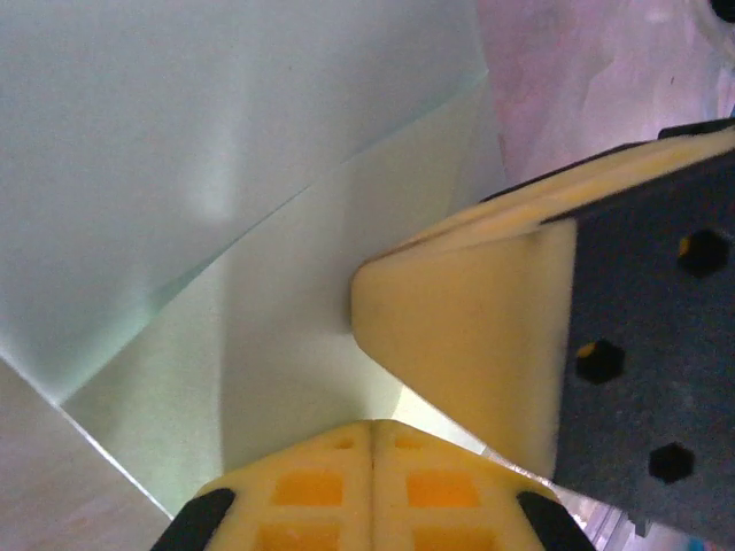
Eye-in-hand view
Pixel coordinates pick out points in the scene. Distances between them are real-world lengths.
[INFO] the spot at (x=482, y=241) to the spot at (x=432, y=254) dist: 9 millimetres
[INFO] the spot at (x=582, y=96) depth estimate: 136 millimetres
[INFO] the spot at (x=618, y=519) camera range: 284 millimetres
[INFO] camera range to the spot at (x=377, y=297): 77 millimetres
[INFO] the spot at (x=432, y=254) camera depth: 68 millimetres
